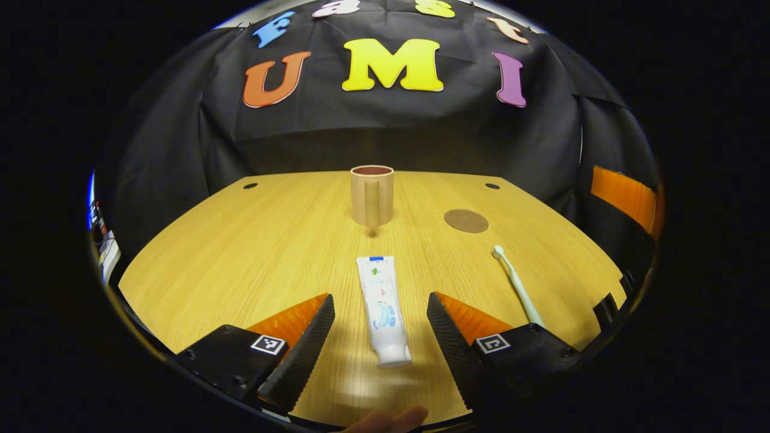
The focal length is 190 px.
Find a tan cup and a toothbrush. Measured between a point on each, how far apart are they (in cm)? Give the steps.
Tan cup: pixel (370, 176), depth ≈ 27.1 cm
Toothbrush: pixel (498, 254), depth ≈ 24.7 cm
Gap across the image ≈ 23.2 cm
Depth gap = 27.1 − 24.7 = 2.4 cm
Straight-line distance = √(gap across the image² + depth gap²) = √(23.2² + 2.4²) = 23.3 cm
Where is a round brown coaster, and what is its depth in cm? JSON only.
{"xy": [461, 218], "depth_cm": 35.7}
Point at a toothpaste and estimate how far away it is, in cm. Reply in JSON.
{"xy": [378, 307], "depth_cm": 16.5}
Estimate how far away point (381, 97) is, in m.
0.49
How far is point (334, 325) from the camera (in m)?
0.16
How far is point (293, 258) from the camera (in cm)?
24.2
